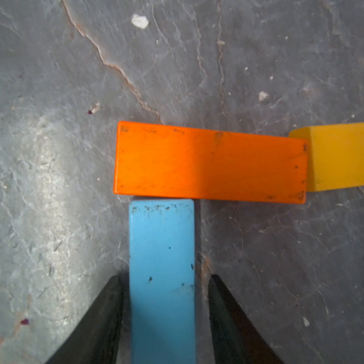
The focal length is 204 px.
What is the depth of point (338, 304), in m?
0.116
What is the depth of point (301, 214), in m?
0.113
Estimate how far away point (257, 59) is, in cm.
10.9
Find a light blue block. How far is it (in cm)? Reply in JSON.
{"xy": [162, 239], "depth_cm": 8.9}
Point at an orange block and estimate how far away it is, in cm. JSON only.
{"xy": [210, 162], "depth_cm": 9.2}
